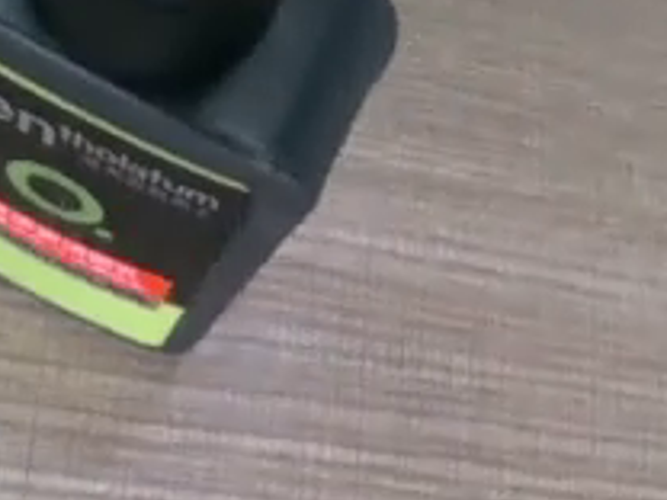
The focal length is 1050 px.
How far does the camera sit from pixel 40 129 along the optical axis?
0.457ft

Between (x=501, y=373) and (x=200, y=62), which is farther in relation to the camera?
(x=501, y=373)

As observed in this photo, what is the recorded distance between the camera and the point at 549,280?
24.9 centimetres

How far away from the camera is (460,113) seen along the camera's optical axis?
25.7 centimetres

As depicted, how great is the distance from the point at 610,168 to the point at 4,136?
0.165 metres

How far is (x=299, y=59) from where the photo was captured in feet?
0.427

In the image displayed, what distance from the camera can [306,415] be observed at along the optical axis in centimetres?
22.1

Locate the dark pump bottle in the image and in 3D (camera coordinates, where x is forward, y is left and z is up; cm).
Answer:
(123, 78), at (12.2, 2.4, 1.9)

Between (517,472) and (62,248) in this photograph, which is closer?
(62,248)

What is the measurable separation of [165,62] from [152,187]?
2.7 cm

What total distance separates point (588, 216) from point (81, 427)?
0.131 meters

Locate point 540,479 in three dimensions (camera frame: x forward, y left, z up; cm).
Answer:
(23.3, -4.7, -5.2)

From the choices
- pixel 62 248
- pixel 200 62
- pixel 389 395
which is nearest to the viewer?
pixel 200 62

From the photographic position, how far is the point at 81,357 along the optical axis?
21.2 cm

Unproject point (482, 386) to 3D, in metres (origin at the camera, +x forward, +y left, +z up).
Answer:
(0.236, -0.034, -0.031)

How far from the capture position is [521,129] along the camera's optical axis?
260 mm

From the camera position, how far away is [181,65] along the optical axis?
121 mm

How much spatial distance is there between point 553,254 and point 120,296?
11.1cm
